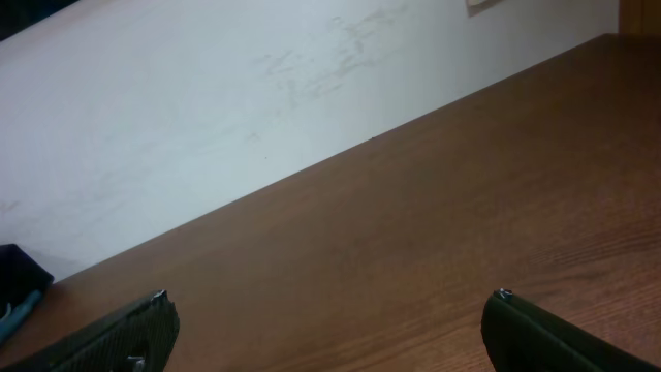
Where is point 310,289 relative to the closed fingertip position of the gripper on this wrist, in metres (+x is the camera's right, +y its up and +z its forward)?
(-0.018, -0.078, 0.265)

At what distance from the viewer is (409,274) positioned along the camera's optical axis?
32.2cm

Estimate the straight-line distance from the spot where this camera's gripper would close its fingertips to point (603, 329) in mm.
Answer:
227

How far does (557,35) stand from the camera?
592 millimetres

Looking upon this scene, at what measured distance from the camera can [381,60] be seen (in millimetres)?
579

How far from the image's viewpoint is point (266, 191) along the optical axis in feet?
2.050

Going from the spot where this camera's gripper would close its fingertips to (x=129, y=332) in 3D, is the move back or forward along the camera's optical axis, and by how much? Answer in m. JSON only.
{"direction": "back", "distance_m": 0.019}

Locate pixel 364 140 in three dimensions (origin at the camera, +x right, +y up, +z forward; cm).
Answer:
(6.9, 8.5, 63.6)

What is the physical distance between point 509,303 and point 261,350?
0.950 feet

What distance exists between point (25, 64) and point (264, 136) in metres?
0.376

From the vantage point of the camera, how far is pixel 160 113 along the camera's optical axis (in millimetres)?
565

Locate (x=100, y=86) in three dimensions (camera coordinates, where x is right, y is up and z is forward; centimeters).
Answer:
(-36.6, 15.9, 53.6)

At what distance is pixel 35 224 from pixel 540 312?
0.808 metres

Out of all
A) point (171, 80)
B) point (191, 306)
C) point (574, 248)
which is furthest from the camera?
point (171, 80)

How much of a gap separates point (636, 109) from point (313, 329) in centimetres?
43.9

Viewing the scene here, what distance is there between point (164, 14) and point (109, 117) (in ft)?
0.636

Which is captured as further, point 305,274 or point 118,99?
point 118,99

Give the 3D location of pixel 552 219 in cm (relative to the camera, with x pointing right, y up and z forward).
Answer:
(20.6, -3.2, 30.6)

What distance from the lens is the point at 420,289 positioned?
0.302 meters

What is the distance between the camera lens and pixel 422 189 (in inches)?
16.78

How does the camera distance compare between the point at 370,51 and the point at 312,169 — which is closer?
the point at 370,51

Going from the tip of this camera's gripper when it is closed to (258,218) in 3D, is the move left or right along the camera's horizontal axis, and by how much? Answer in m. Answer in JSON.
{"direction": "left", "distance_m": 0.112}

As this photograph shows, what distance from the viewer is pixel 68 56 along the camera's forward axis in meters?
0.512

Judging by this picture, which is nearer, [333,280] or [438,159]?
[333,280]

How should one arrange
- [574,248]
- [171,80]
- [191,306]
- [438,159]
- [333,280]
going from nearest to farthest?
[574,248]
[333,280]
[191,306]
[438,159]
[171,80]

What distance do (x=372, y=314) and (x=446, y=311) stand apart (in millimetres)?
65

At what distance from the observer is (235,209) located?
0.615m
